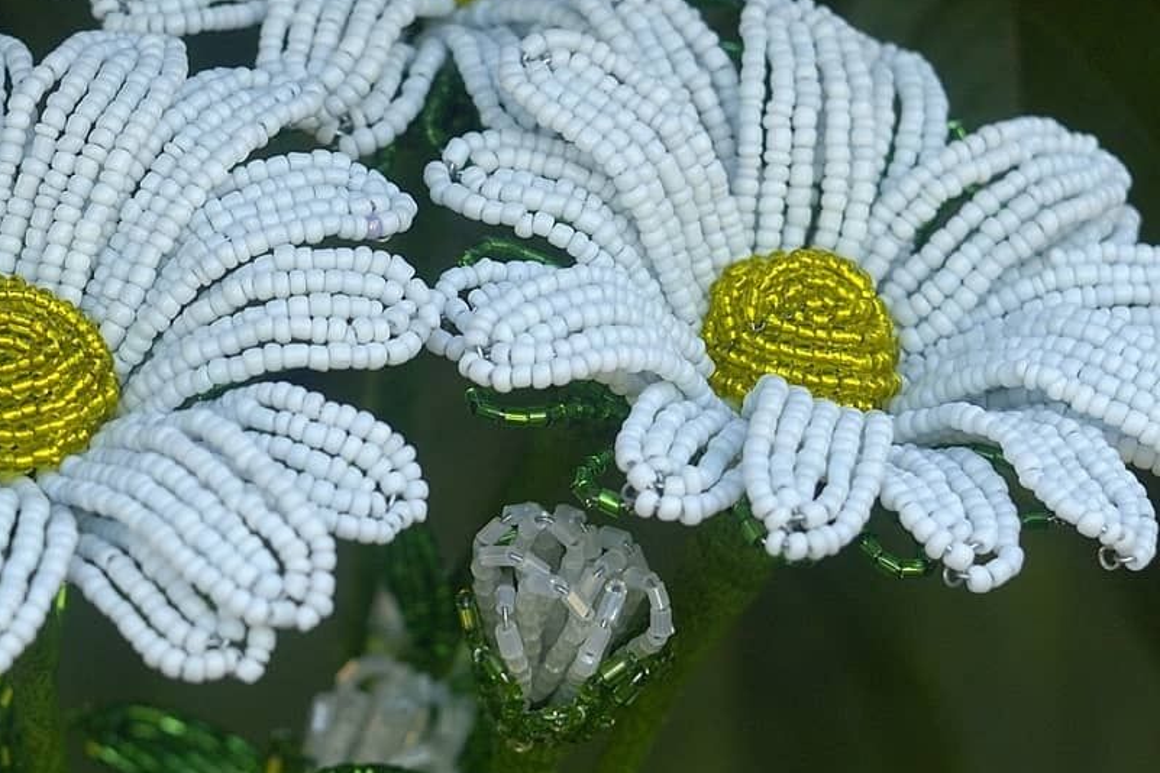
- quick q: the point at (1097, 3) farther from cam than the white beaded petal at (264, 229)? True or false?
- True
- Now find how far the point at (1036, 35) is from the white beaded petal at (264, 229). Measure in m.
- About 0.13m
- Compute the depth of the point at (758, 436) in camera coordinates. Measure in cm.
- About 25cm
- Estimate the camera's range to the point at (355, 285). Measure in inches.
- About 10in
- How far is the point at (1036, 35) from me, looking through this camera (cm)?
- About 35cm
